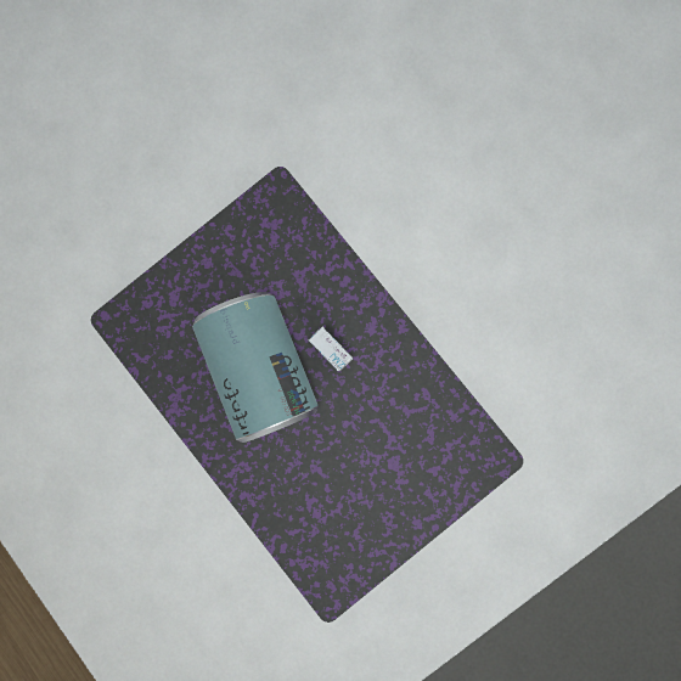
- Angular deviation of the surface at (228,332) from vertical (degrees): 83
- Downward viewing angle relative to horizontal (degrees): 87
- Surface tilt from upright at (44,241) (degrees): 90
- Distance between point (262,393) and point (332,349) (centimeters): 6.5
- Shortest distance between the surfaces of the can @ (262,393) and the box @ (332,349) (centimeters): 1.5
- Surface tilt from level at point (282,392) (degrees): 29
